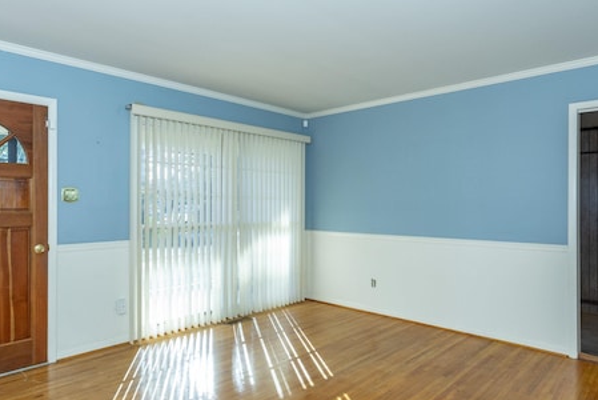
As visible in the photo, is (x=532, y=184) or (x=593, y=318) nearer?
(x=532, y=184)

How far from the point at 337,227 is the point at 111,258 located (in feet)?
9.83

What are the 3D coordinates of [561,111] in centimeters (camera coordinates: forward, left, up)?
(405, -247, 83)

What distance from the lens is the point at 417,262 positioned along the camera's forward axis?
500cm

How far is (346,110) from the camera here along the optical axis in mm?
5744

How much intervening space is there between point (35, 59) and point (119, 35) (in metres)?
0.90

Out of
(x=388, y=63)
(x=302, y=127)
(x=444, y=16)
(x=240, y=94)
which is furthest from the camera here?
(x=302, y=127)

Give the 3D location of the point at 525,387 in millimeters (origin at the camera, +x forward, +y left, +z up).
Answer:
(3253, -1733, -1439)

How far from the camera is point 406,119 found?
5.15 meters

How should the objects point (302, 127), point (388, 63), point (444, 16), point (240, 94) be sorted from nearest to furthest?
point (444, 16) < point (388, 63) < point (240, 94) < point (302, 127)

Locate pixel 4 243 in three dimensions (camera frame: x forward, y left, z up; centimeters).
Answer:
(335, 241, -36)

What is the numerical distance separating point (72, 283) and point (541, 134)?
15.3 ft

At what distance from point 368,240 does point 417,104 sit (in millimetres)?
1785

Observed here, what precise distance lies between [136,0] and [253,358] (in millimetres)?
3009

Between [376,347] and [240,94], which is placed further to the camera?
[240,94]

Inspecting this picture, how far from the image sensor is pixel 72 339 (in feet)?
12.2

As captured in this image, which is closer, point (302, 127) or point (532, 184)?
point (532, 184)

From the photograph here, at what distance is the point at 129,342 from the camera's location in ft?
13.5

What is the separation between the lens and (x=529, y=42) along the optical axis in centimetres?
350

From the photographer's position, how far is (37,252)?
352 cm

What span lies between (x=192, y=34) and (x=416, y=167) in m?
3.01

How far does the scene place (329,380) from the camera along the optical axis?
10.9ft

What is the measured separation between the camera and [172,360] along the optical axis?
369 cm
